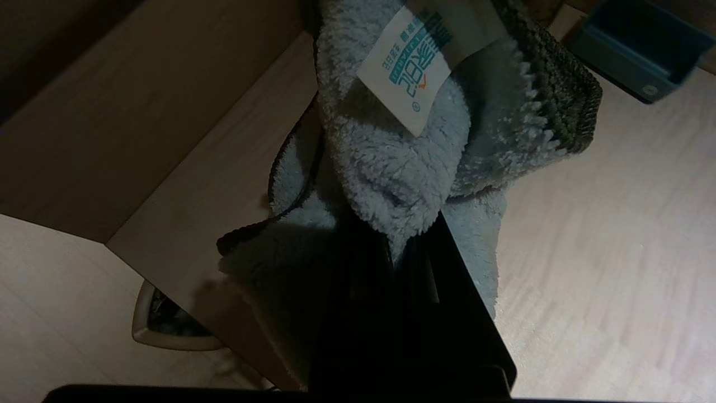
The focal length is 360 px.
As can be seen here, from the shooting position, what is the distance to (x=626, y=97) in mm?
395

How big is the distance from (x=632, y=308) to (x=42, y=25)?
1.611ft

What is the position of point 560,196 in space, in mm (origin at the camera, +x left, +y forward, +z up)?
(-200, 360, 10)

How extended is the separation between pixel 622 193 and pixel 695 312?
0.397 feet

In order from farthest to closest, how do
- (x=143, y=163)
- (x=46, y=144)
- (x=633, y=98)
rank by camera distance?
(x=633, y=98), (x=143, y=163), (x=46, y=144)

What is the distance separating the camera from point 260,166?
368 millimetres

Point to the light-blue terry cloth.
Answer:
(391, 162)

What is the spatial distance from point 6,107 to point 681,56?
0.56 metres

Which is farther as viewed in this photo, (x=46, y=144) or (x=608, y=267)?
(x=608, y=267)

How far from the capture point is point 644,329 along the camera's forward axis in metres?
0.32

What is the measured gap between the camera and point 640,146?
0.38 meters

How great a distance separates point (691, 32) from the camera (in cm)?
36.2

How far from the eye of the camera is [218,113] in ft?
1.21

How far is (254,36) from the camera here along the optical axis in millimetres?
342

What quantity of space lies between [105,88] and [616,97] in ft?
1.58

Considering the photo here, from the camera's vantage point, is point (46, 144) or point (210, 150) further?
point (210, 150)

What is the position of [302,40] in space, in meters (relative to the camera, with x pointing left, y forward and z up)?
(0.064, 0.409, 0.188)

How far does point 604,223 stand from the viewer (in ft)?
1.16
